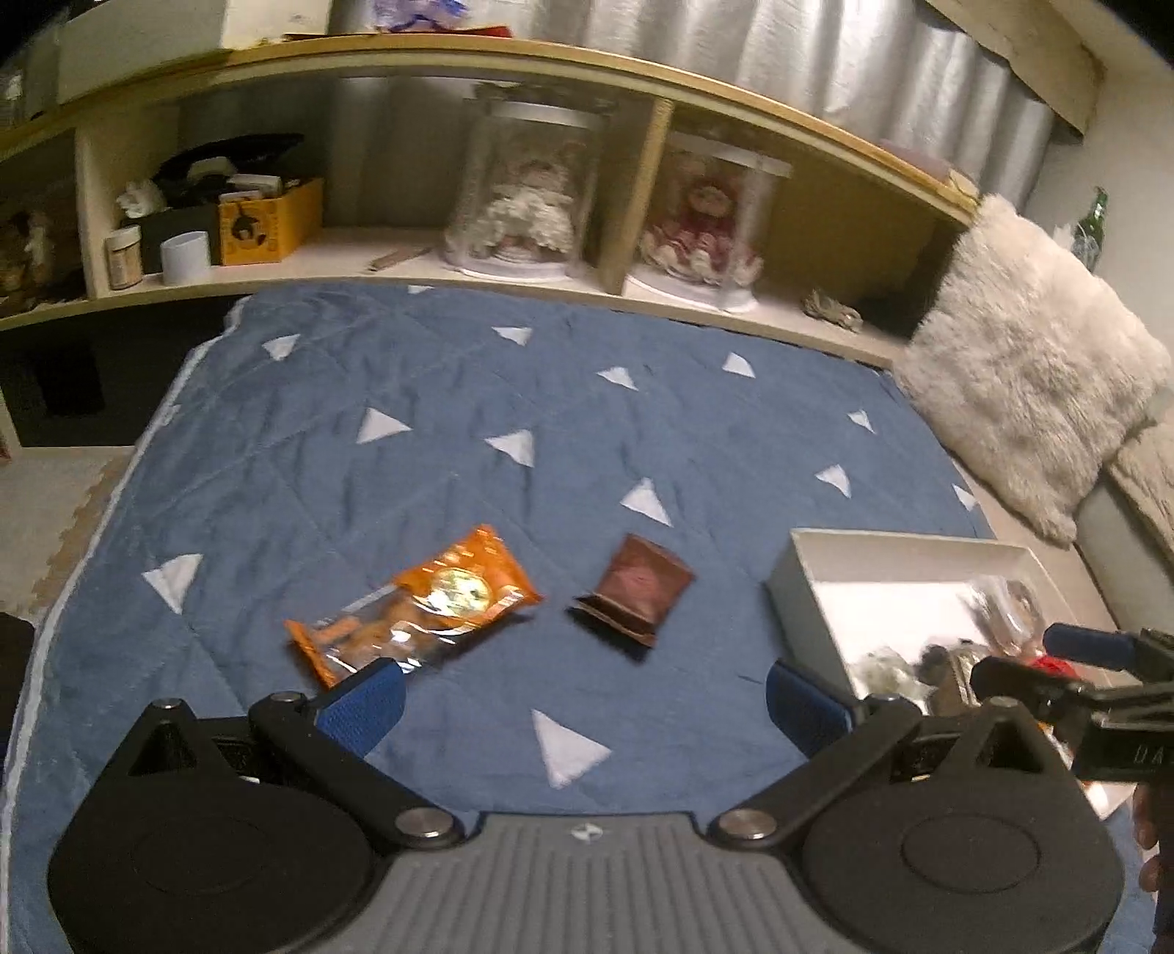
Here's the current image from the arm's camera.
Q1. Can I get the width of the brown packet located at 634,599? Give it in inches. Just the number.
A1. 1.9

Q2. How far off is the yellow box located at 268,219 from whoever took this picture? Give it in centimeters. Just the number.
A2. 50.6

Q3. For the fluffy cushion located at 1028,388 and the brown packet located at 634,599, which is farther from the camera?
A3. fluffy cushion

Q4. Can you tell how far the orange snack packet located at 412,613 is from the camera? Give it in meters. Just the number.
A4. 0.265

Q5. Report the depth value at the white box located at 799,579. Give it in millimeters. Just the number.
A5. 337

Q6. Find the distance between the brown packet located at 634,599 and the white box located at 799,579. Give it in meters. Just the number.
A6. 0.111

